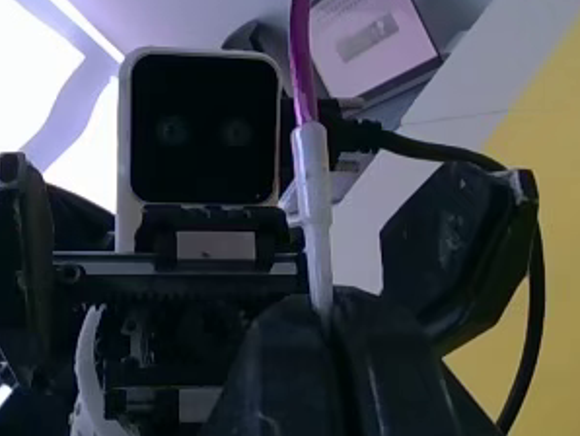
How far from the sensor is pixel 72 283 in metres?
0.171

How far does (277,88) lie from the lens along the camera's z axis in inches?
8.47

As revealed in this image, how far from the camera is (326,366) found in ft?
0.244

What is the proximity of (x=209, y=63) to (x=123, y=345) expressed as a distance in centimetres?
8.1

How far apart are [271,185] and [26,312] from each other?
0.086m

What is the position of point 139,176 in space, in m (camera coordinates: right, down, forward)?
(-0.041, -0.011, 0.206)

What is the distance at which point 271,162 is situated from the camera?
22.0 centimetres

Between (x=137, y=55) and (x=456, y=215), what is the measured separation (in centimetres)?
10.4

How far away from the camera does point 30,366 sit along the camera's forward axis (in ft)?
0.532

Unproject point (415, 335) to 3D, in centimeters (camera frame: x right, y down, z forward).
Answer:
(1.3, 1.2, 8.0)

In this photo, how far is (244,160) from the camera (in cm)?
21.6

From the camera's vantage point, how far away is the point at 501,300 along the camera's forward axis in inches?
5.59

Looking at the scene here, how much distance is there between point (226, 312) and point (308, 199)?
8.8 centimetres

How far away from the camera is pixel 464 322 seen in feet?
0.468

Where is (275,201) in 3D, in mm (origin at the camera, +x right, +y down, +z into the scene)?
(-4, -5, 223)

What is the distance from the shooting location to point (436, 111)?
72.6 cm
